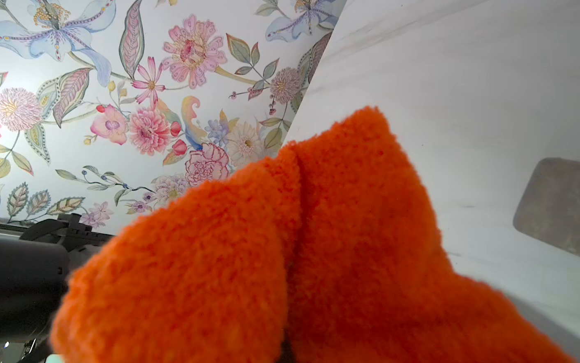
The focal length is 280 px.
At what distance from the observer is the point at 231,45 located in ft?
2.111

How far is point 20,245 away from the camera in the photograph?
145 mm

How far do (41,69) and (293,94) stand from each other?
1.999ft

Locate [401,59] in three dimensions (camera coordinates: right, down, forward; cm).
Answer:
(17.4, -18.6, 47.4)

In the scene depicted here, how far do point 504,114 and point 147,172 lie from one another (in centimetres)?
72.6

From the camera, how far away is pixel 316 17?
0.694 m

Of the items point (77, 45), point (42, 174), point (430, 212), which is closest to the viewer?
point (430, 212)

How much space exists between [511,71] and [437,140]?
0.317 feet

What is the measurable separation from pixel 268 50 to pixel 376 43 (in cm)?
27.5

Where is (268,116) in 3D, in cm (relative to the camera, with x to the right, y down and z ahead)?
(-6.6, -17.5, 77.6)

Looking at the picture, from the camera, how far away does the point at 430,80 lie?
0.424 meters

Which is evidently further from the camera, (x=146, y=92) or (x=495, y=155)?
(x=146, y=92)

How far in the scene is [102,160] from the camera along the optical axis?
2.123 feet

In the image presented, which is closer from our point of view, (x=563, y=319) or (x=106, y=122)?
(x=563, y=319)

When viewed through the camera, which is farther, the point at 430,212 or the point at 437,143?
the point at 437,143

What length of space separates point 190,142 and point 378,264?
2.335ft

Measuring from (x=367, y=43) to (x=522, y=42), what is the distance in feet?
0.826

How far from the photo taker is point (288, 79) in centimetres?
74.6

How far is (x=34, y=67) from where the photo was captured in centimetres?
49.8

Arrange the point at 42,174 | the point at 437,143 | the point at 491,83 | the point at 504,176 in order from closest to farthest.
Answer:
the point at 504,176 → the point at 491,83 → the point at 437,143 → the point at 42,174

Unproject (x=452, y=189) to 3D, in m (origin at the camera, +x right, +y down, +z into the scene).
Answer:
(0.189, 0.007, 0.374)

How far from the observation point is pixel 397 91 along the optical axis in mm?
467

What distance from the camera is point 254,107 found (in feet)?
2.454
